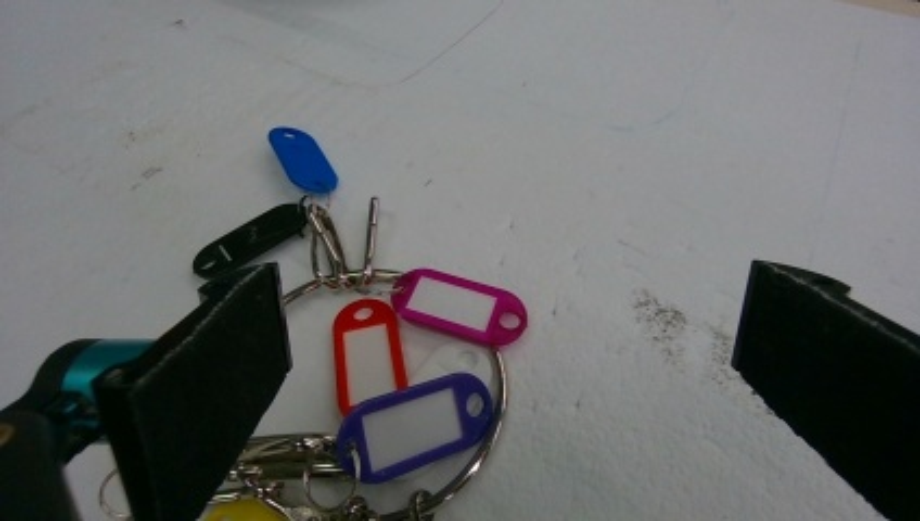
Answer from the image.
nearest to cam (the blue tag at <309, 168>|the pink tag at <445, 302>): The pink tag
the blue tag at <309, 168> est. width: 2 cm
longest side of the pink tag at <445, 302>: 5 cm
